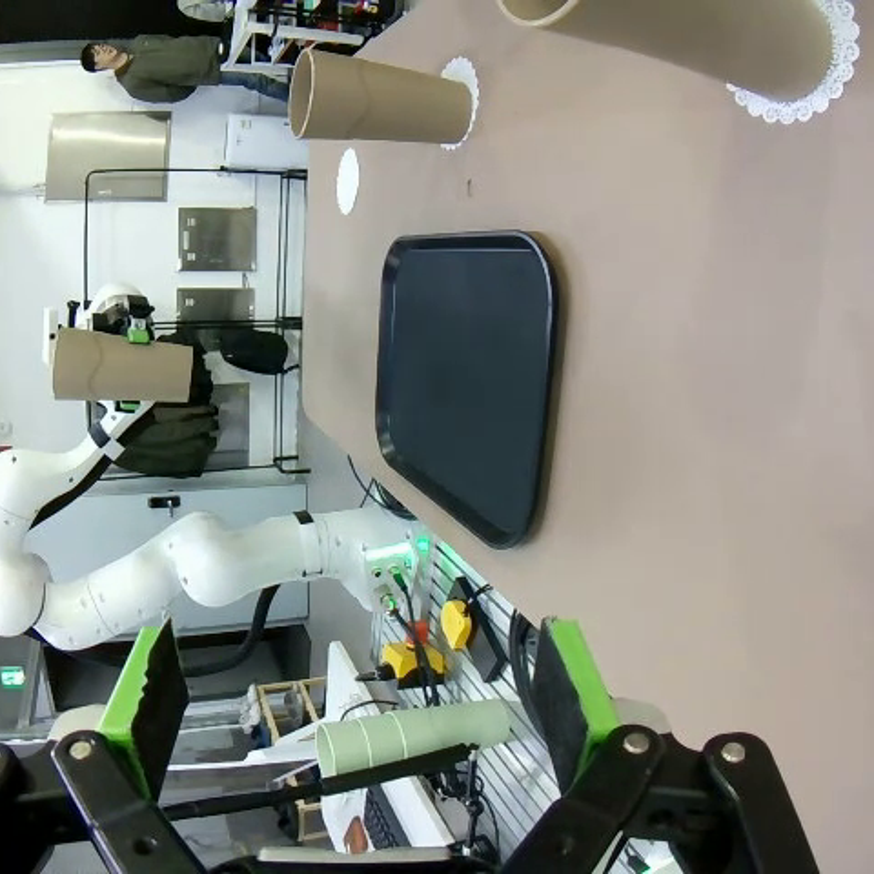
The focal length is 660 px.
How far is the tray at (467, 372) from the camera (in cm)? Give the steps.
Physical span ≈ 26.5 cm
Opposite edges: (459, 521), (473, 234)
Span in pixels = sqrt((473 - 459)^2 + (521 - 234)^2) = 287 px
Depth = focal length * physical span / span in pixels = 660 * 26.5 / 287 = 60.9 cm
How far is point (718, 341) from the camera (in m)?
0.322
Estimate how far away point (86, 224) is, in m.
3.870
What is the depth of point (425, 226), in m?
0.672
